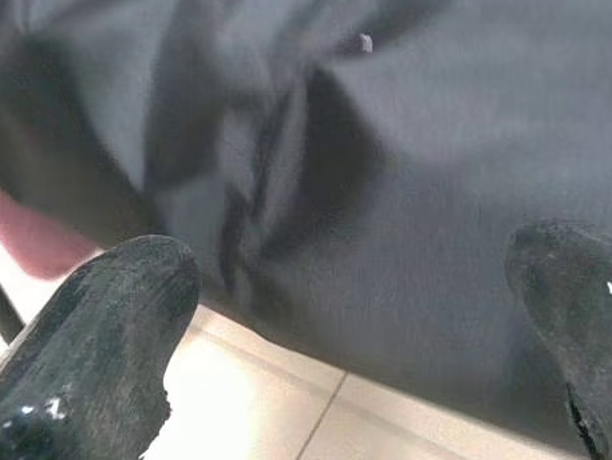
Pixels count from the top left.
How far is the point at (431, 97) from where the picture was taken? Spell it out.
sixteen centimetres
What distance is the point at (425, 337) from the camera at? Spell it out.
sixteen centimetres
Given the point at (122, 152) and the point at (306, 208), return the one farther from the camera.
the point at (122, 152)
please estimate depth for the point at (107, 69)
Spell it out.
twenty centimetres
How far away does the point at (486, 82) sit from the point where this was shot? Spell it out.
fifteen centimetres
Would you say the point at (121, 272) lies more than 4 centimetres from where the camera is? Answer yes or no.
yes
